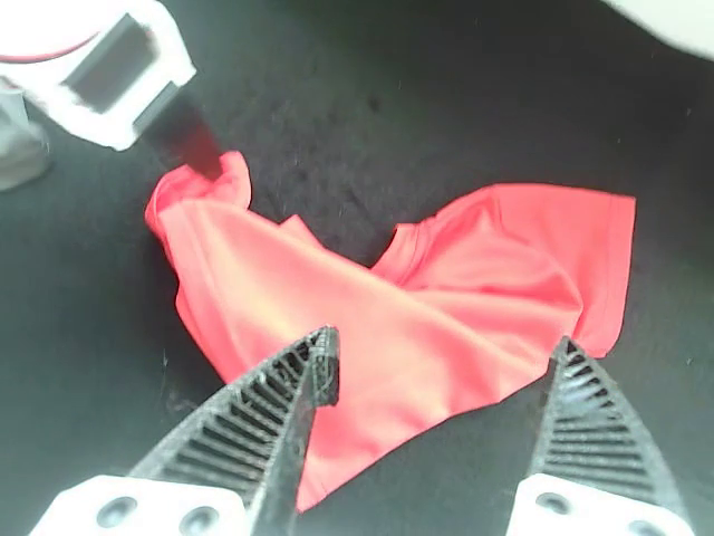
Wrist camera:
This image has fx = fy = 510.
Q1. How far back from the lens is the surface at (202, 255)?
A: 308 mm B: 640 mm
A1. A: 308 mm

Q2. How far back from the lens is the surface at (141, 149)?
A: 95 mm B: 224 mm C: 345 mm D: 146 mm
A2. C: 345 mm

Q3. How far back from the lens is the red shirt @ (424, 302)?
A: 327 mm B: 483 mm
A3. A: 327 mm

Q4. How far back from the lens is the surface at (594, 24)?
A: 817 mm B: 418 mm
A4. B: 418 mm

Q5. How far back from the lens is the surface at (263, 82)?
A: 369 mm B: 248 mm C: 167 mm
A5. A: 369 mm

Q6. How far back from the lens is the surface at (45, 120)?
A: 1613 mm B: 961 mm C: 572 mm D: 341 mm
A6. D: 341 mm

